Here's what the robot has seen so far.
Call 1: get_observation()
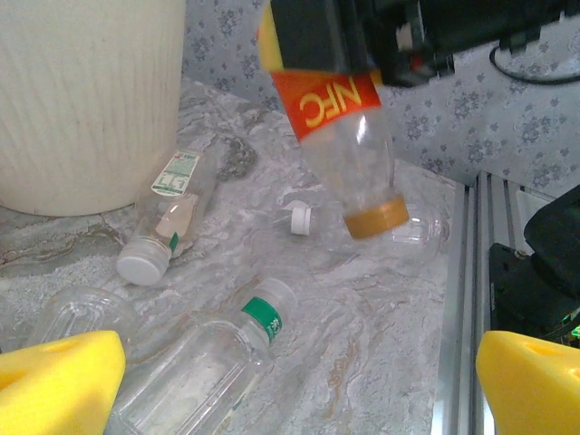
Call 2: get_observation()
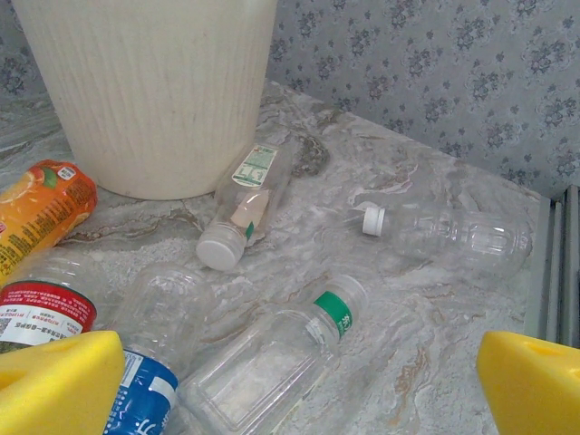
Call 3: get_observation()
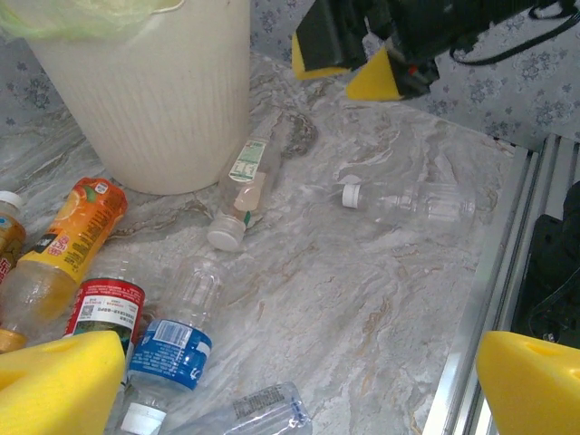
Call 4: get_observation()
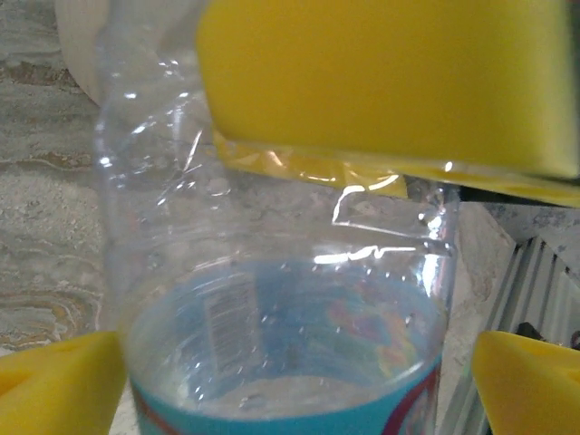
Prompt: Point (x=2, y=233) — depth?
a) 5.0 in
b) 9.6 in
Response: b) 9.6 in

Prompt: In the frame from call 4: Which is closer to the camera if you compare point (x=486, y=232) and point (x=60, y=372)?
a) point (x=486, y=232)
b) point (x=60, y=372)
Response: b) point (x=60, y=372)

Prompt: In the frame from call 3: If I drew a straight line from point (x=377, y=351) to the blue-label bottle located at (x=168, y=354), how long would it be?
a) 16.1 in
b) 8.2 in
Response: b) 8.2 in

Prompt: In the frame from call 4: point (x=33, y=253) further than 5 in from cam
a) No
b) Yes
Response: b) Yes

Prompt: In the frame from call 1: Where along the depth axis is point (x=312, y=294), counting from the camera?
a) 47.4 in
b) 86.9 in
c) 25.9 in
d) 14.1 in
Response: d) 14.1 in

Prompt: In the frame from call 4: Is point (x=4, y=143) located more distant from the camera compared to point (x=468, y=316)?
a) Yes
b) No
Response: b) No

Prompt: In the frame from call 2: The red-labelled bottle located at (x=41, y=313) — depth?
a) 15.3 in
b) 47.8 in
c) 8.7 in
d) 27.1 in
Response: c) 8.7 in

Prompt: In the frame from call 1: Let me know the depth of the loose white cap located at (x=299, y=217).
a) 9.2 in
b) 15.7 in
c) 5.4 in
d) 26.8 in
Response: b) 15.7 in

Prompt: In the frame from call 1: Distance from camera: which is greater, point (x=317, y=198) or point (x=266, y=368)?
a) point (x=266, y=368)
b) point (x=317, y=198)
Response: b) point (x=317, y=198)

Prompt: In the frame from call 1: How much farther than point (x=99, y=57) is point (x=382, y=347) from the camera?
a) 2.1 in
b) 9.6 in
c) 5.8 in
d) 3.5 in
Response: a) 2.1 in

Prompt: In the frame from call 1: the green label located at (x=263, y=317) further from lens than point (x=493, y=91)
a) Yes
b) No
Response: b) No

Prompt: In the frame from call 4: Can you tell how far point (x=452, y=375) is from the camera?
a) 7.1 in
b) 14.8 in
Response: b) 14.8 in

